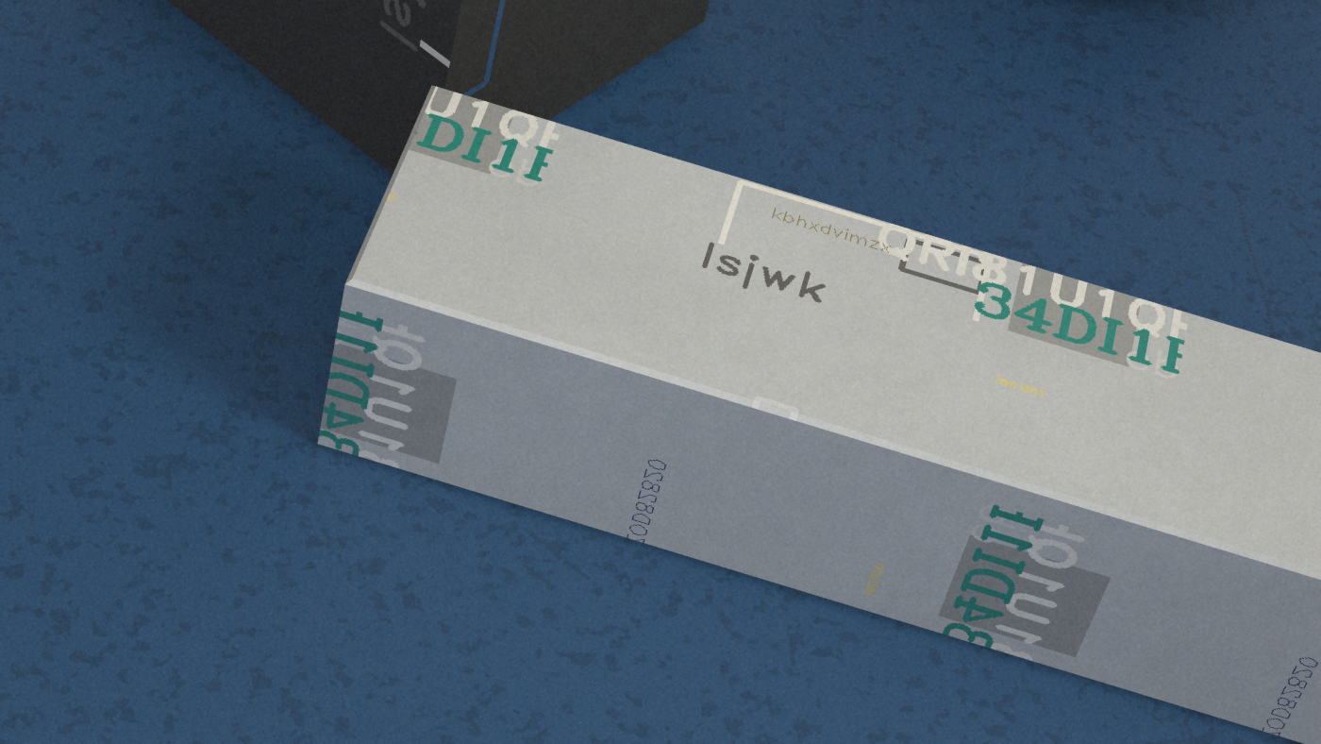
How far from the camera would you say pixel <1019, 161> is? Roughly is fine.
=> 23 inches
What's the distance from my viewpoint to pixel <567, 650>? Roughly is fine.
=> 20 inches
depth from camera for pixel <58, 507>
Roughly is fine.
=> 20 inches
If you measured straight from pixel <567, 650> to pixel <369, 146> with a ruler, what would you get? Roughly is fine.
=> 4 inches
